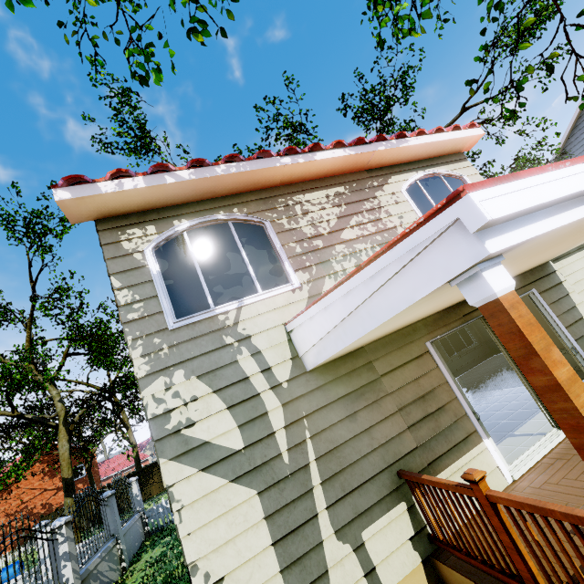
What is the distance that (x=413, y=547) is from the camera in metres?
3.47

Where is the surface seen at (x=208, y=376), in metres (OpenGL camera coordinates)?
(-1.07, -1.08, -3.75)

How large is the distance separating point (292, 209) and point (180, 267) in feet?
7.19

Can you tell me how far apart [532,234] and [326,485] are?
3.44 m

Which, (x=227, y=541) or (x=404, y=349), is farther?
(x=404, y=349)

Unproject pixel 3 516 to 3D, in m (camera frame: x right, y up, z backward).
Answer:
(-28.84, -22.37, -29.16)

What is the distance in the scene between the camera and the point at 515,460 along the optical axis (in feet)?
14.2

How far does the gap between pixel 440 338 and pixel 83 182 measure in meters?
6.09

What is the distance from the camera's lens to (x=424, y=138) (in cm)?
622

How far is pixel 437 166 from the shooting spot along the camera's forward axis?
6.72 m

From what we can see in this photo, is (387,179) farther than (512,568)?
Yes

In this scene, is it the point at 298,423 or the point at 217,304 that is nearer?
the point at 298,423

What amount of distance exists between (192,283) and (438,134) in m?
6.10

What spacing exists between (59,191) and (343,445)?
16.3 ft

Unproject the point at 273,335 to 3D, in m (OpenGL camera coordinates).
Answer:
(-0.27, -0.62, -4.16)

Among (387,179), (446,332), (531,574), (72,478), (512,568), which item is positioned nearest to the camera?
(531,574)

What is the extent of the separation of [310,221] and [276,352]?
8.01ft

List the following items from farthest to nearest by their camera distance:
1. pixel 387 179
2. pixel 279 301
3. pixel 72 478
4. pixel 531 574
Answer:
pixel 72 478, pixel 387 179, pixel 279 301, pixel 531 574

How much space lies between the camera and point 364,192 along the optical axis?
229 inches

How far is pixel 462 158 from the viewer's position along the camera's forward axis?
23.2 feet

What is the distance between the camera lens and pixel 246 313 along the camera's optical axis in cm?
421

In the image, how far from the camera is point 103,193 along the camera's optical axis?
3971mm

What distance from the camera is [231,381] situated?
3.77m
